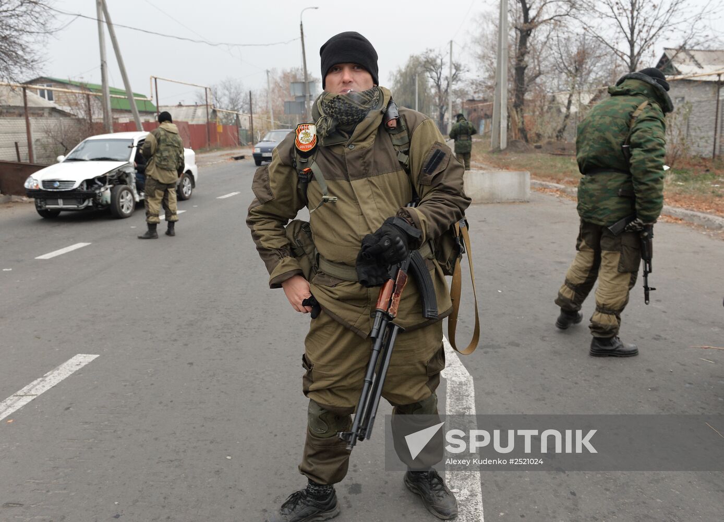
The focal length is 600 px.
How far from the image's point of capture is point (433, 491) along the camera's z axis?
2643mm

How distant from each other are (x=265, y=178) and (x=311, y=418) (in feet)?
3.32

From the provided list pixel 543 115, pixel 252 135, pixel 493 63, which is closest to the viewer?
pixel 543 115

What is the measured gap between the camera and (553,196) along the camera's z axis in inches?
545

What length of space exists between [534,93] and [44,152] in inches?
871

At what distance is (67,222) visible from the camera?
10836 millimetres

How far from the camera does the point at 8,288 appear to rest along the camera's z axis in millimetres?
6402

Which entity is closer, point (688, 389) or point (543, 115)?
point (688, 389)

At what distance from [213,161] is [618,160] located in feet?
91.9

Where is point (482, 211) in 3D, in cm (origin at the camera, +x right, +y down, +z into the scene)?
(234, -97, 1171)

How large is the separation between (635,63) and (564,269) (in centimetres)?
1698

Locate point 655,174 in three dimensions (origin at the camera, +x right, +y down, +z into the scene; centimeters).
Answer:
(194, -57, 398)

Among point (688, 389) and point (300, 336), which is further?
point (300, 336)

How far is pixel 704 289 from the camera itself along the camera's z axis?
19.8 ft

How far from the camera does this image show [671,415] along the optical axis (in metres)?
3.49

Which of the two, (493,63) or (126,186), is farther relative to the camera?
(493,63)

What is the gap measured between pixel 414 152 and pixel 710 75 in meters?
15.0

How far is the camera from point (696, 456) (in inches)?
120

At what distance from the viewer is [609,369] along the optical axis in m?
4.16

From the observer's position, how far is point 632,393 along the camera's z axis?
3.78m

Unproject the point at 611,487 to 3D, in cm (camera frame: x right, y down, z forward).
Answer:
(115, 104, 279)

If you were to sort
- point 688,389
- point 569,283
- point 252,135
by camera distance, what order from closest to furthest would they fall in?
point 688,389, point 569,283, point 252,135

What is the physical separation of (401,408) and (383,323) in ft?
1.75
